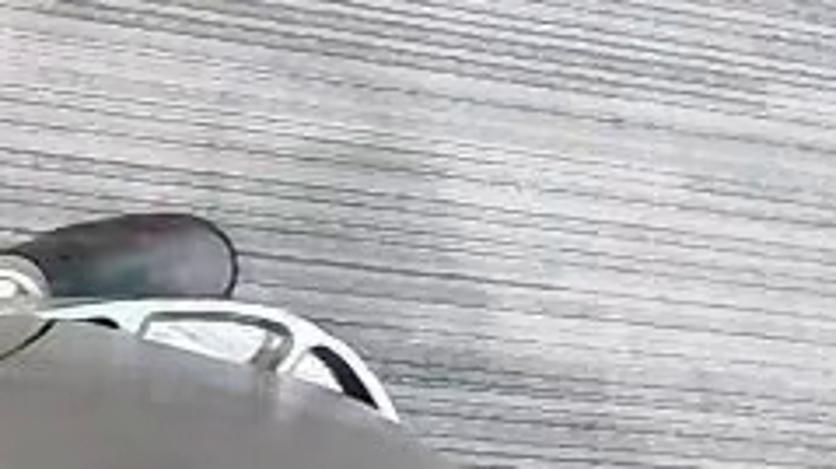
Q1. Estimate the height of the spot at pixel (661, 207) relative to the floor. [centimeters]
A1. 0.0 centimeters

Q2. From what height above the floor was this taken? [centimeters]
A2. 57.0 centimeters

